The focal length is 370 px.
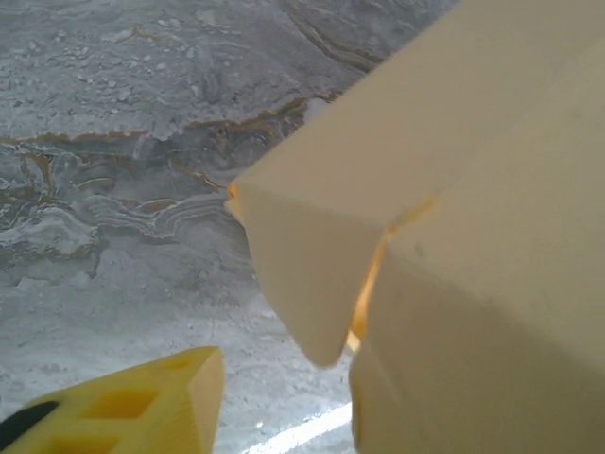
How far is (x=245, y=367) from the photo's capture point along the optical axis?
0.582 feet

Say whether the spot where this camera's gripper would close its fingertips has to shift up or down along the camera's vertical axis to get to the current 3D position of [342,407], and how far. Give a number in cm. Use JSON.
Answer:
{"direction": "down", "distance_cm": 5.5}

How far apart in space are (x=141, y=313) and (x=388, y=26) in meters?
0.198

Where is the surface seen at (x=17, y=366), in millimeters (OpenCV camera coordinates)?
(-126, 60, 160)

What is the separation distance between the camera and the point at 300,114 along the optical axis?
0.193m

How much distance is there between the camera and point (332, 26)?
0.200 metres

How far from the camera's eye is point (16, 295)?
162mm

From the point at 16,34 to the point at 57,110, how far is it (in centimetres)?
3.9

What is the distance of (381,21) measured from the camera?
0.205m

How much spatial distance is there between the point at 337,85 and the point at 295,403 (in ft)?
0.538

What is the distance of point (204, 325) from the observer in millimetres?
175

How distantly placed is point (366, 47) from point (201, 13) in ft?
0.289

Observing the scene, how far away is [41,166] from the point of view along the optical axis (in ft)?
0.550

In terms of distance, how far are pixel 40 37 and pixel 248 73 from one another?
0.318 ft

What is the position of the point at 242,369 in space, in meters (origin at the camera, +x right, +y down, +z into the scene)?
(-0.031, 0.068, 0.177)

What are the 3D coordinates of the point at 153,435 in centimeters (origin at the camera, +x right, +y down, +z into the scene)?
(-2.4, 3.2, 5.7)

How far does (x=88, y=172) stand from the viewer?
0.171 metres

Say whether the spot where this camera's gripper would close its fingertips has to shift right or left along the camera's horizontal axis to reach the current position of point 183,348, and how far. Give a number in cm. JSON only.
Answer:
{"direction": "left", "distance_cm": 5.9}

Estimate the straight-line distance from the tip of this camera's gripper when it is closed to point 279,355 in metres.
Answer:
0.093

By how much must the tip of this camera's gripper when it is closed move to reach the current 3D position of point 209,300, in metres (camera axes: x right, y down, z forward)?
(-0.048, 0.000, 0.084)

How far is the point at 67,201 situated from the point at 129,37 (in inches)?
3.35

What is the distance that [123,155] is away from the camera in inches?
6.88
